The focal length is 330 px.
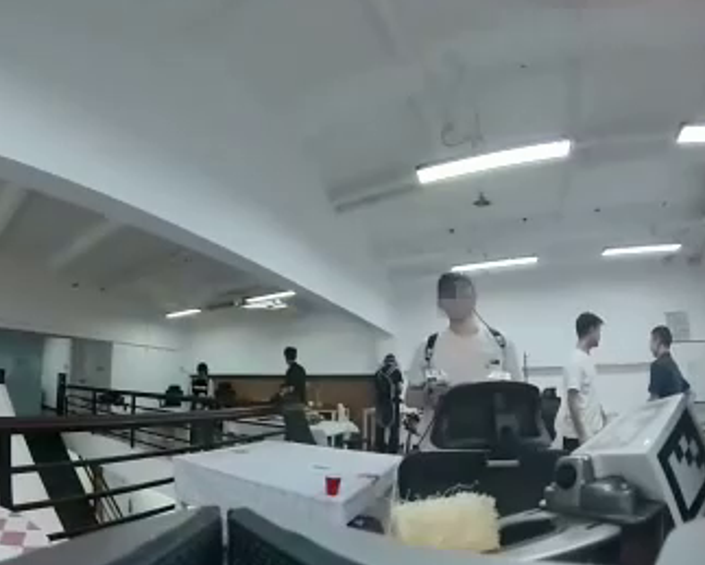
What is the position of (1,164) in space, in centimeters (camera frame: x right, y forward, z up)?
(-132.6, 80.6, 58.7)

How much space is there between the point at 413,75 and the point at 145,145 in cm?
175.0

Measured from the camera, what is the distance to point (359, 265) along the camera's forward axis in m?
4.068

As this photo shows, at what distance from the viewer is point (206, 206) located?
1867mm

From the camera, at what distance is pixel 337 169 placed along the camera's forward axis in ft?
9.684

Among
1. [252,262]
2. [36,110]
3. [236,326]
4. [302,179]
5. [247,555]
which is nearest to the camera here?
[247,555]

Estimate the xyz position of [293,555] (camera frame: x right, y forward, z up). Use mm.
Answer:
(-9, 64, -66)

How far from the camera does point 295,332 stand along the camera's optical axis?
194.80 inches

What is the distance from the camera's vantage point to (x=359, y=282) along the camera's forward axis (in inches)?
160.17

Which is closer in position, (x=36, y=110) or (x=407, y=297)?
(x=36, y=110)

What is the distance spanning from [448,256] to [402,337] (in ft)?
4.524

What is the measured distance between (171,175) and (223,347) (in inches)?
139.40

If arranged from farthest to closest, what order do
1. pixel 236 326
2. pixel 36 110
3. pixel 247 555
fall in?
pixel 236 326 > pixel 36 110 > pixel 247 555

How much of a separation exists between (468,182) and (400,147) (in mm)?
915

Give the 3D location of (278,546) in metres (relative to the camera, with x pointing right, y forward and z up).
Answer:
(-0.014, 0.067, -0.068)

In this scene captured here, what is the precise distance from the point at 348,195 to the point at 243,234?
1.451 meters

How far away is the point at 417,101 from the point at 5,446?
9.991 feet

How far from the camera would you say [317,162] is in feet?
9.231

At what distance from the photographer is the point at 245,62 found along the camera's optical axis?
1.843 metres

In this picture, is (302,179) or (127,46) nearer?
(127,46)

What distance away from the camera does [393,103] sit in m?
2.391

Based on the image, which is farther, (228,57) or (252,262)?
(252,262)

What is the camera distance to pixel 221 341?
183.49 inches
